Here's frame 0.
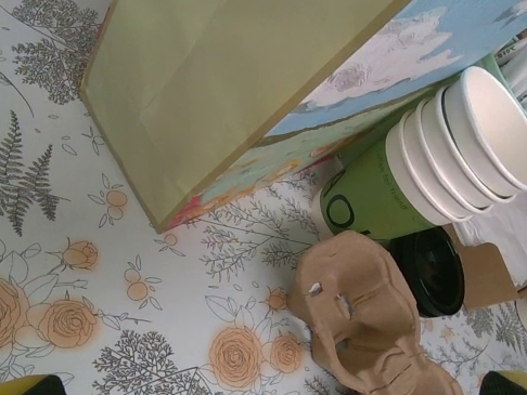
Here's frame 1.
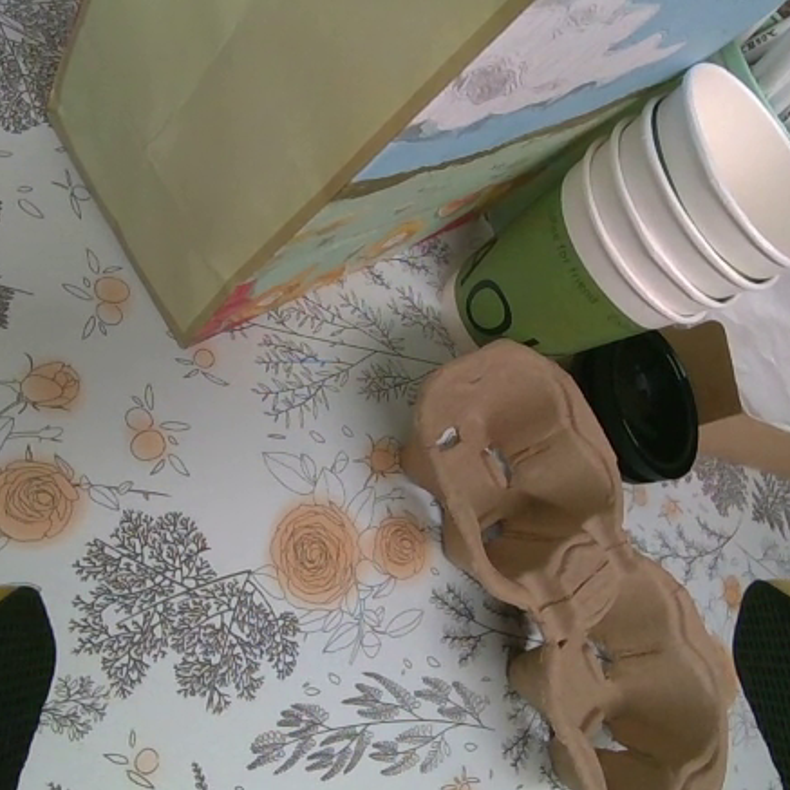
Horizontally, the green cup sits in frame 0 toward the right.
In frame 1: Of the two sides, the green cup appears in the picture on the right.
